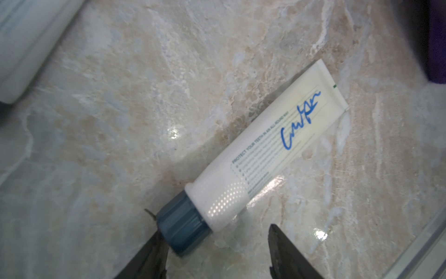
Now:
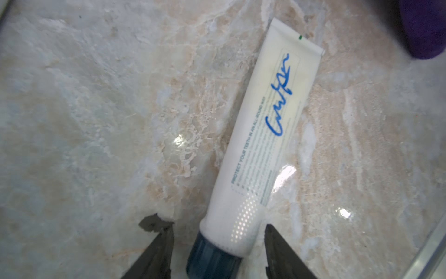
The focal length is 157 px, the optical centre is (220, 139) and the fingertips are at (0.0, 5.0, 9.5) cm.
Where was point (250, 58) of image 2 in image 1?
[309, 47]
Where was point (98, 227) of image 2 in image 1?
[171, 155]
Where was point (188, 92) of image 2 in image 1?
[258, 61]
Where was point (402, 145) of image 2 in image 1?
[413, 150]
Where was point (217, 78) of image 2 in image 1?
[282, 56]
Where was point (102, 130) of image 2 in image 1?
[185, 73]
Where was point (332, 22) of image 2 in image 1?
[374, 36]
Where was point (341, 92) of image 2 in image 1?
[373, 95]
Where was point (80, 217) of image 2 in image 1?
[157, 143]
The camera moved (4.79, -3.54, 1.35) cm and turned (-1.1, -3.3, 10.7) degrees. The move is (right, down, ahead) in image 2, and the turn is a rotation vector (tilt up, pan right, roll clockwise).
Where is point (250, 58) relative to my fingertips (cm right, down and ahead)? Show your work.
In image 1: (309, 47)
Lens distortion: small
Corrected for the turn = (309, 47) rotated by (1.1, 3.3, -10.7) degrees = (302, 23)
Parallax in x = 302 - 250 = 52 px
Pixels from centre = 302 - 220 = 82 px
Depth = (focal length · move right - pixels from centre · move ahead) / parallax = (157 · 4.79 - 82 · 1.35) / 52 = (752.03 - 110.7) / 52 = 641.33 / 52 = 12.3 cm
Right of the camera ≈ 2.4 cm
Down from the camera ≈ -6.0 cm
From the fingertips = (right, down, depth) - fingertips = (2.4, -6.0, 12.3) - (0.0, 5.0, 9.5) = (2.4, -11.0, 2.8) cm
Between the fingers? no
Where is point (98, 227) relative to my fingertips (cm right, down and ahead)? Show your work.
In image 1: (171, 155)
Lens distortion: small
Corrected for the turn = (171, 155) rotated by (1.1, 3.3, -10.7) degrees = (184, 160)
Parallax in x = 184 - 98 = 86 px
Pixels from centre = 184 - 220 = -36 px
Depth = (focal length · move right - pixels from centre · move ahead) / parallax = (157 · 4.79 - (-36) · 1.35) / 86 = (752.03 - (-48.6)) / 86 = 800.63 / 86 = 9.3 cm
Right of the camera ≈ -7.3 cm
Down from the camera ≈ 4.9 cm
From the fingertips = (right, down, depth) - fingertips = (-7.3, 4.9, 9.3) - (0.0, 5.0, 9.5) = (-7.3, -0.1, -0.2) cm
Between the fingers? no
